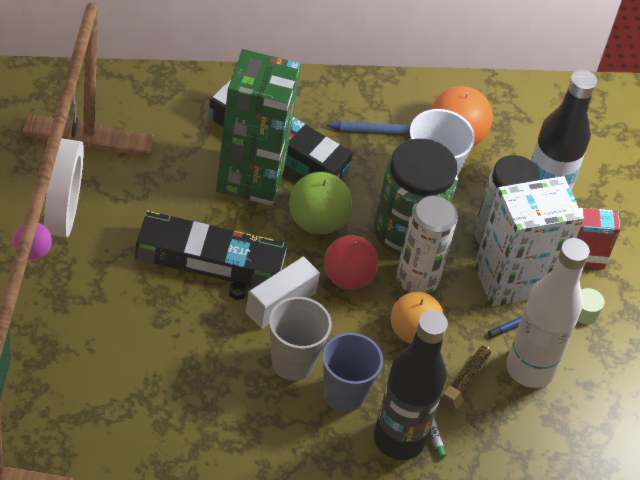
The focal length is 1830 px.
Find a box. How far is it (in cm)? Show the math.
Pixel: (208, 249)
Edges: (139, 234), (282, 267)
Apparent size = √((282 - 139)² + (267 - 234)²) = 147 px
True size ≈ 17.4 cm
Depth = focal length · true size / apparent size = 1830 · 17.4 / 147 = 216.6 cm
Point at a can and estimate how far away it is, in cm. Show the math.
Pixel: (426, 244)
Edges: (405, 239), (448, 250)
Apparent size = √((448 - 405)² + (250 - 239)²) = 44 px
True size ≈ 5.1 cm
Depth = focal length · true size / apparent size = 1830 · 5.1 / 44 = 212.1 cm
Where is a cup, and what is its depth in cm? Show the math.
Pixel: (350, 370)
Edges: (353, 333), (353, 410)
Apparent size = 410 - 333 = 77 px
True size ≈ 8.9 cm
Depth = focal length · true size / apparent size = 1830 · 8.9 / 77 = 211.5 cm
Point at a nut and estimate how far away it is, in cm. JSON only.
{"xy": [236, 294], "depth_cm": 215.3}
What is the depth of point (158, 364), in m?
2.094
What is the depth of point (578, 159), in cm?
220.3
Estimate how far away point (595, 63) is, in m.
2.721
